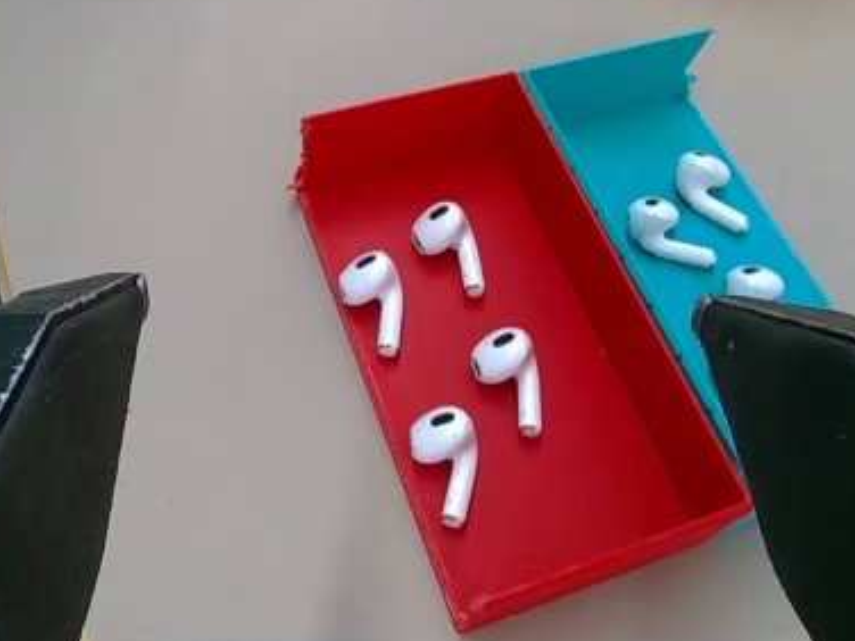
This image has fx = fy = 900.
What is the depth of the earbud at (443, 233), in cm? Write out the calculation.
Actual size: about 2.4 cm
Endpoints: (423, 213), (481, 270)
Size in pixels = sqrt((481 - 423)^2 + (270 - 213)^2) = 81 px
Distance = focal length * actual size / size in pixels = 900 * 2.4 / 81 = 26.7 cm
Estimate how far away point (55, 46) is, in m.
0.311
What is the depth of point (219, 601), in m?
0.214
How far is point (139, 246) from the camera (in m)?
0.269
